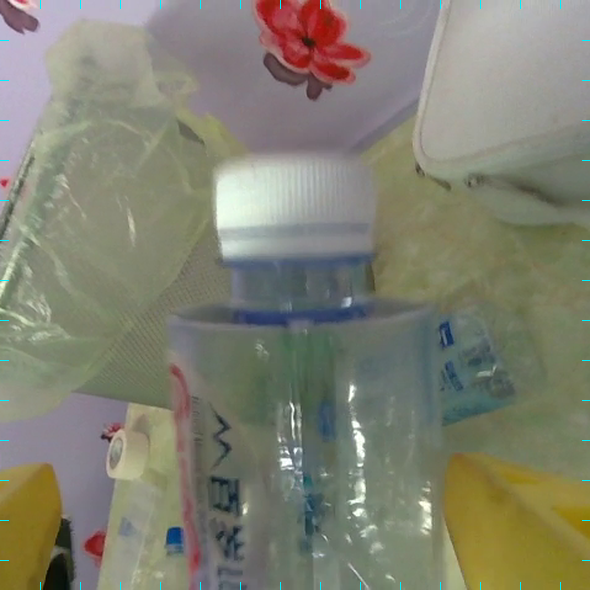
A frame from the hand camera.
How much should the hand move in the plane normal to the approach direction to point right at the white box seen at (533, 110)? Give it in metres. Right 0.145 metres, then up 0.057 metres
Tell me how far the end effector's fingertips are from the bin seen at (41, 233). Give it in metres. 0.192 metres
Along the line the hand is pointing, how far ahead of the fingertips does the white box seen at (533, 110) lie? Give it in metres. 0.187 metres
